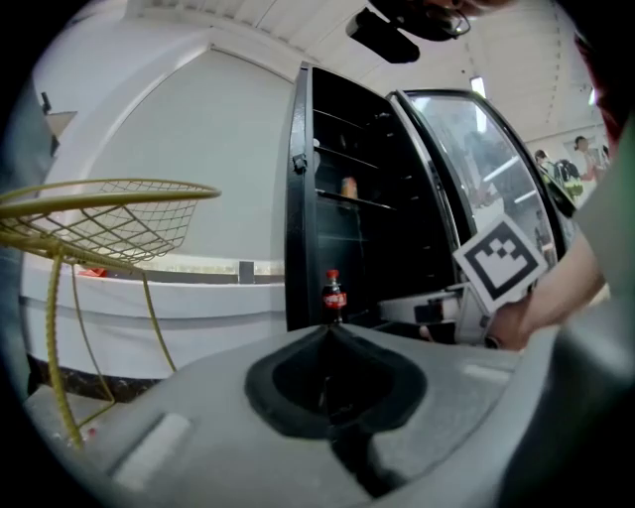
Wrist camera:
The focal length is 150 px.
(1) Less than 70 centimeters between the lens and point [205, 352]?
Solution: Yep.
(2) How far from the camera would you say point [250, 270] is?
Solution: Approximately 69.3 centimeters.
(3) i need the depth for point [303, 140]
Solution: Approximately 17.8 centimeters.
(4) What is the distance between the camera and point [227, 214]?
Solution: Approximately 66.2 centimeters.
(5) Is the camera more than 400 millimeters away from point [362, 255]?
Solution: Yep.
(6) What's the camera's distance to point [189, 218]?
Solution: Approximately 54.4 centimeters.
